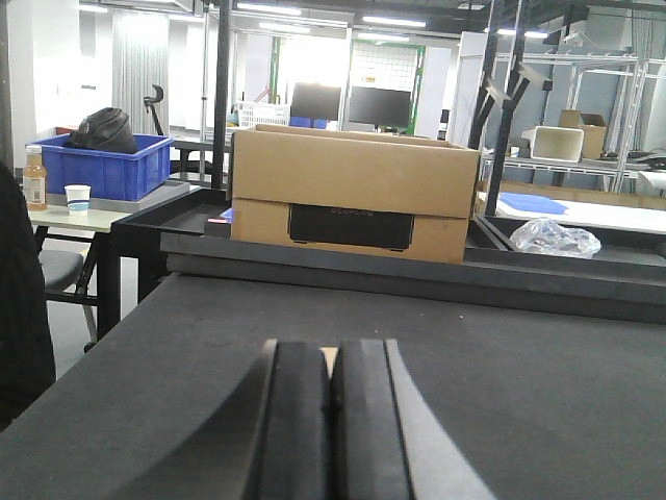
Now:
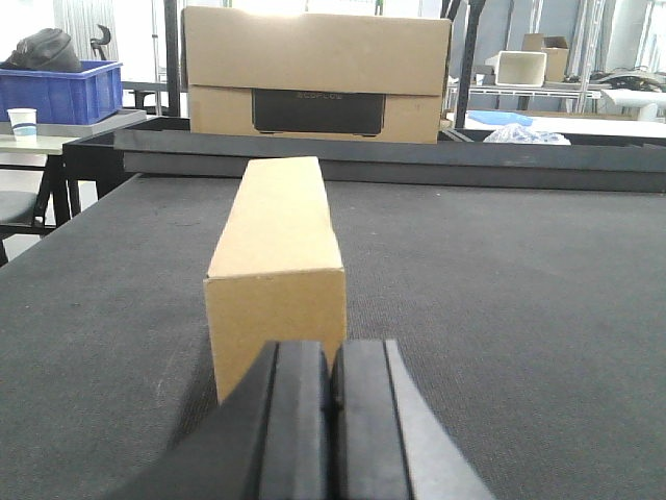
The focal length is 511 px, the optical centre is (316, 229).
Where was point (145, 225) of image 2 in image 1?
[181, 344]
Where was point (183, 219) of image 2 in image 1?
[216, 337]
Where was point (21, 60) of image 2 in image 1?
[82, 140]
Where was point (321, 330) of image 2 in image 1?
out of view
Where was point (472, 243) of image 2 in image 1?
[490, 388]
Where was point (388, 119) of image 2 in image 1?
[416, 236]
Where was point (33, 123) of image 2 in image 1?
[87, 199]
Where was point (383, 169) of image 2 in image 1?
[409, 284]
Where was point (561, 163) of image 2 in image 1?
[585, 290]
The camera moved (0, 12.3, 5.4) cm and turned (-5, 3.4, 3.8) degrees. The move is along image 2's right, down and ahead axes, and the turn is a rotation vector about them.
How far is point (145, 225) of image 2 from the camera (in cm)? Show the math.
Same point in image 1: (181, 344)
Lens distortion: small
Corrected for the turn = (181, 344) rotated by (5, -3.4, -3.8) degrees = (157, 309)
Disparity in y = 309 - 225 = 84 px
Pixels from centre = 309 - 229 = 80 px
Depth = (focal length * move down - pixels from centre * move ahead) / disparity = (511 * 12.3 - 80 * 5.4) / 84 = (6285.3 - 432) / 84 = 5853.3 / 84 = 69.7 cm
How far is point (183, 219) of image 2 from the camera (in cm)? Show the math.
Same point in image 1: (216, 337)
Lens distortion: small
Corrected for the turn = (216, 337) rotated by (5, -3.4, -3.8) degrees = (192, 300)
Disparity in y = 300 - 219 = 81 px
Pixels from centre = 300 - 229 = 71 px
Depth = (focal length * move down - pixels from centre * move ahead) / disparity = (511 * 12.3 - 71 * 5.4) / 81 = (6285.3 - 383.4) / 81 = 5901.9 / 81 = 72.9 cm
